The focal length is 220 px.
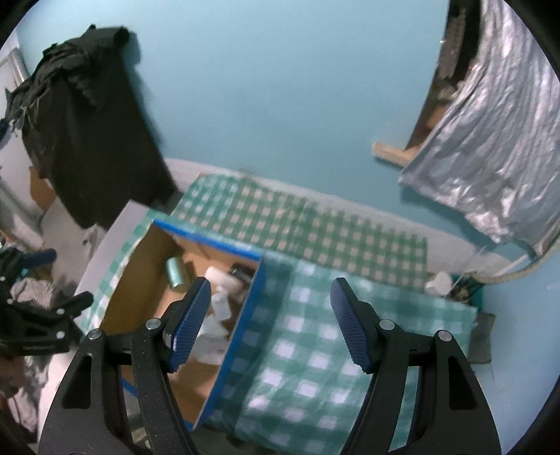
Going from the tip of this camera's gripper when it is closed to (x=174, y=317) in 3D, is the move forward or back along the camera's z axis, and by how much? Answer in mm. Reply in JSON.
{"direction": "back", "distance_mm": 53}

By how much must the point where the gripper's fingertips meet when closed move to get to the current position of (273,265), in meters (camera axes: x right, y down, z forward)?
(0.004, 0.043, 0.312)

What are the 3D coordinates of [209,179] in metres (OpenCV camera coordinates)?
(-0.308, -0.232, 1.022)

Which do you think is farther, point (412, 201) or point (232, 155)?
point (232, 155)

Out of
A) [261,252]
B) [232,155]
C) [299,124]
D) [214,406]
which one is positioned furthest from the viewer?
[232,155]

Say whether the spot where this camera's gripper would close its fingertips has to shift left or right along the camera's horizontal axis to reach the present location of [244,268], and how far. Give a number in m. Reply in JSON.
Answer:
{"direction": "left", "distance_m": 0.049}

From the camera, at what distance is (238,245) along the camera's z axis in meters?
0.464

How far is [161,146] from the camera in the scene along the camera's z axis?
100.3 centimetres

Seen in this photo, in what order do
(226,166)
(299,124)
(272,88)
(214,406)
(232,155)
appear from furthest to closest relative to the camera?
(226,166) > (232,155) > (299,124) > (272,88) > (214,406)

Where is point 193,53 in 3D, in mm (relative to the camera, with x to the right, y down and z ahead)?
(-258, -575, 512)

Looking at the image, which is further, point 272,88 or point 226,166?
point 226,166

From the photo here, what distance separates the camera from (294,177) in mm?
883

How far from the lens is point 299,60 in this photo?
1.518 ft

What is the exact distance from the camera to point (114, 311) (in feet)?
0.978

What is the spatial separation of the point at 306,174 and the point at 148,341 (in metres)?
0.836

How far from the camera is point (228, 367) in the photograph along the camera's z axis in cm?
30.5

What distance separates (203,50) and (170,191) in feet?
3.027

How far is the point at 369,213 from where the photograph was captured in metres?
0.857

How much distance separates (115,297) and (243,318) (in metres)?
0.239

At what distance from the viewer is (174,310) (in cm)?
8.2

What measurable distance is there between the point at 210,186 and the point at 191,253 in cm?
61.6

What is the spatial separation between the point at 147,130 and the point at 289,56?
814 mm

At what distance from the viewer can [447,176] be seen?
19.88 inches

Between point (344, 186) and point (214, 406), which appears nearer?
point (214, 406)

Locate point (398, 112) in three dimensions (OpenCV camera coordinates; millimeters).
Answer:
(362, -324, 476)

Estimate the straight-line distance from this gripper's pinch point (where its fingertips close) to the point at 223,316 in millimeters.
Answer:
255

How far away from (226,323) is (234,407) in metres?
0.172
